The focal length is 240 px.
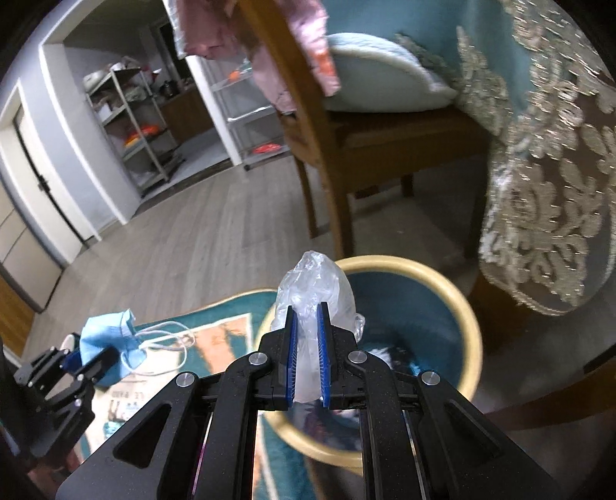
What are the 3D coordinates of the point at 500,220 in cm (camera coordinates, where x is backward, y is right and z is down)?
(-16.9, 18.1, -3.3)

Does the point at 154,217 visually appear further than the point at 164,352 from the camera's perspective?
Yes

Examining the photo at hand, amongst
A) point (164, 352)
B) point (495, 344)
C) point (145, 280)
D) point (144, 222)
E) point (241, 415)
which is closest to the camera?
point (241, 415)

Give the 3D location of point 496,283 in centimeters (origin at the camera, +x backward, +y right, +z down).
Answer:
(-20.5, 21.3, 3.3)

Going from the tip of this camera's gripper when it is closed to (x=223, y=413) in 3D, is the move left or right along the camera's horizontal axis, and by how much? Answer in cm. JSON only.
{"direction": "left", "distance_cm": 2.5}

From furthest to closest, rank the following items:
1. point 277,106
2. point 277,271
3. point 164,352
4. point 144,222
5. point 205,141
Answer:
point 205,141
point 144,222
point 277,271
point 277,106
point 164,352

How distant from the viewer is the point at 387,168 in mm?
301

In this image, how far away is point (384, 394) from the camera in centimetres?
6.0

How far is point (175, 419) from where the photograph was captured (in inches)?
1.86

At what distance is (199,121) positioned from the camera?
267.8 cm

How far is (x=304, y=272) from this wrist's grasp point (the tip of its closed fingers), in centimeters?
2.9

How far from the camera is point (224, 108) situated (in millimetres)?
1157

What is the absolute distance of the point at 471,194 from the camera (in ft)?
2.34

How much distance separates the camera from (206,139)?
2.66 metres

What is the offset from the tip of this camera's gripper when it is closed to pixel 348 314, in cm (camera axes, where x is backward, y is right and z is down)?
(-0.7, 2.2, -0.1)

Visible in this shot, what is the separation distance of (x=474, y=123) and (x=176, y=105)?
3530mm

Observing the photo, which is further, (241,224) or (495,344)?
(241,224)

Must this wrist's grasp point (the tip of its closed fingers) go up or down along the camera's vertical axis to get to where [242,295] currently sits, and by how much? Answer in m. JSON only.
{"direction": "down", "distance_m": 0.032}

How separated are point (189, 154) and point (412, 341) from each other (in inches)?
113.08

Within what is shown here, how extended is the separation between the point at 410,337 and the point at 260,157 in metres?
1.29

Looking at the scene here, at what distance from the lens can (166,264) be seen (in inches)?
36.66

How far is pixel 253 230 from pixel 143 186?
175.3 centimetres

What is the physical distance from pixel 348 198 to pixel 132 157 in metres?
2.44

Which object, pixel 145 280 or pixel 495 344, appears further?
pixel 145 280

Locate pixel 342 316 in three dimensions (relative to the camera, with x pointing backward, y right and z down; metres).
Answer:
(-0.134, 0.019, 0.036)

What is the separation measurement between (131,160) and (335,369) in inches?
100.75

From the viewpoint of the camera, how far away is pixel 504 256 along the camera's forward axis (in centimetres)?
17.7
